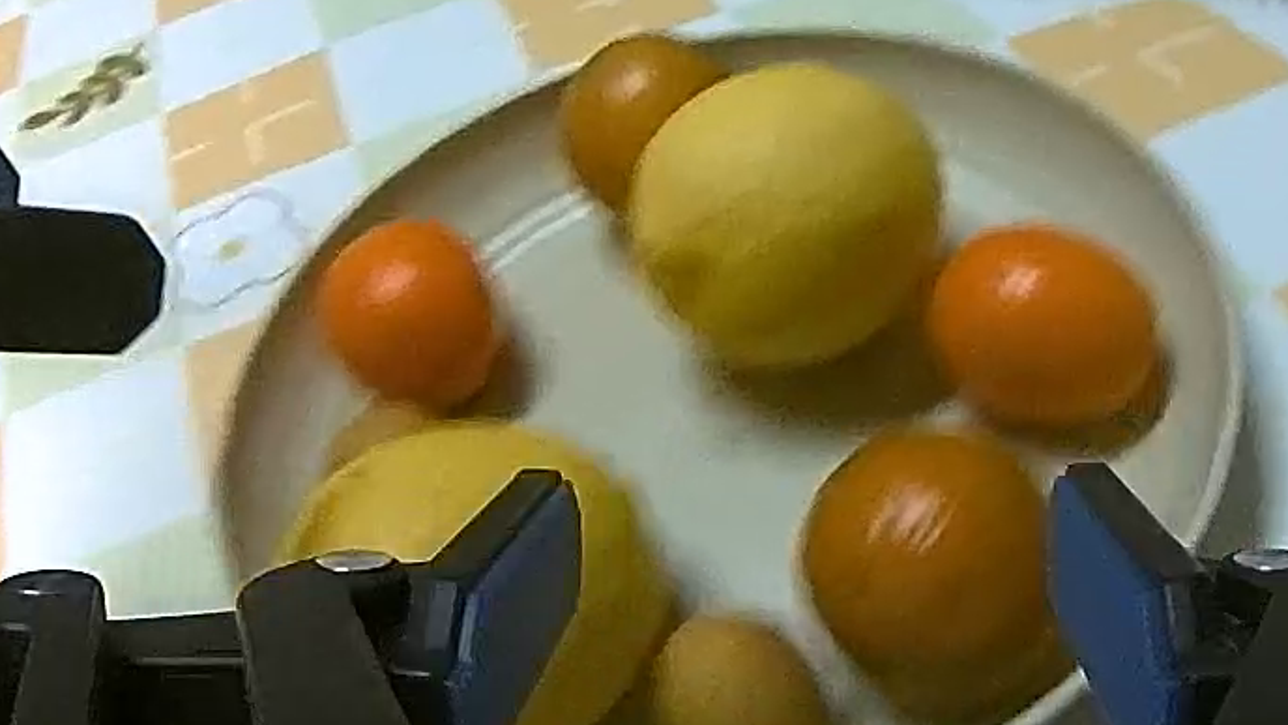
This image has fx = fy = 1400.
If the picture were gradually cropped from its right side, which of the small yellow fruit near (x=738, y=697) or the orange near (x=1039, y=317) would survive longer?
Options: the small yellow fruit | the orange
the small yellow fruit
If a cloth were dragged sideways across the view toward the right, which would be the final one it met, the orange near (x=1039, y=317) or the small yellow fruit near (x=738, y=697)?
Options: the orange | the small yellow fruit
the orange
